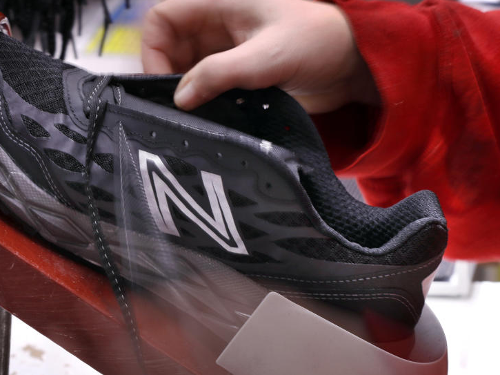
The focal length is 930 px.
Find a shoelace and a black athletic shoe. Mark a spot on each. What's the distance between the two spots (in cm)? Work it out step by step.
Shoelace: at (96, 219), depth ≈ 48.5 cm
Black athletic shoe: at (187, 188), depth ≈ 47.3 cm
Gap in the image plane ≈ 5.0 cm
Depth gap = 48.5 - 47.3 = 1.2 cm
Distance = sqrt(gap in the image plane^2 + depth gap^2) = sqrt(5.0^2 + 1.2^2) = 5.1 cm
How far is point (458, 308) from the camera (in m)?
0.65
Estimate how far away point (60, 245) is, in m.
0.50
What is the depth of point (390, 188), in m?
0.62
